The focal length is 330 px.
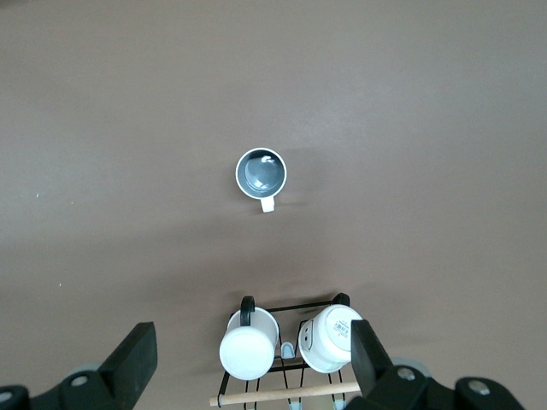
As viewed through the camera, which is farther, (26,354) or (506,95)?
(26,354)

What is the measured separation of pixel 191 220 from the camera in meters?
0.638

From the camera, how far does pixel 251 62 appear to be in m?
0.591

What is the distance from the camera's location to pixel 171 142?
61.8 centimetres

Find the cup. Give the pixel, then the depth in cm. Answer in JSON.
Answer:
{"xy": [262, 172], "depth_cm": 59.0}

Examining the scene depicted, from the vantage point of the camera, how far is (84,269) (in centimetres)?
65.9

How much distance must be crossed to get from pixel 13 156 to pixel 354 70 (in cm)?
66.4

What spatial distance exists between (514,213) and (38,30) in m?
0.940

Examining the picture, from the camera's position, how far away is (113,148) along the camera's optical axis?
62.3 centimetres

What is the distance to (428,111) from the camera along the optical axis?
23.33 inches

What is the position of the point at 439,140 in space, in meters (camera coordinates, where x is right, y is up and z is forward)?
(0.299, 0.120, 0.600)

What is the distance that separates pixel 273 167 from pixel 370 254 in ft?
0.817

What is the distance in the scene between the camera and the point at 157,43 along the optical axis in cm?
59.2

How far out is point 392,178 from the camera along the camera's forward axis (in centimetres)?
61.2

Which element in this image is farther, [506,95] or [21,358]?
[21,358]

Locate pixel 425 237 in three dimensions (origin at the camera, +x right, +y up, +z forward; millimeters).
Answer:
(284, -58, 626)

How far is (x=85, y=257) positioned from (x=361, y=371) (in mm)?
669
